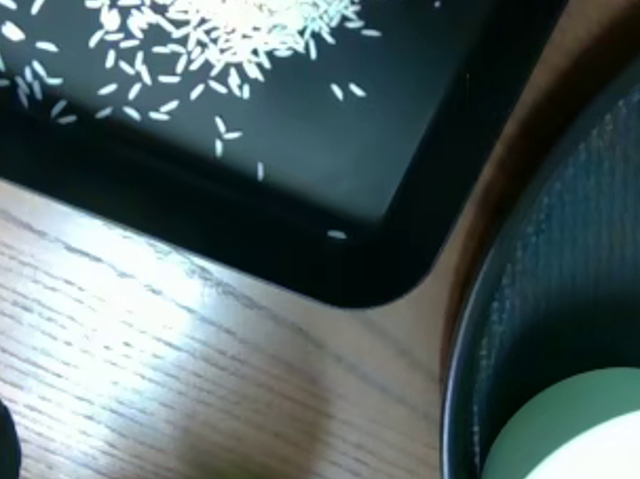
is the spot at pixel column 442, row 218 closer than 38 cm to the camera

Yes.

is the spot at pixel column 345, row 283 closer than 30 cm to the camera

Yes.

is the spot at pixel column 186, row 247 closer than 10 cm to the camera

No.

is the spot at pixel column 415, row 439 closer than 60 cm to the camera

Yes.

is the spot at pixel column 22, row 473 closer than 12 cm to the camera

No.

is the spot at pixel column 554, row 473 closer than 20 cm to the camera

No.

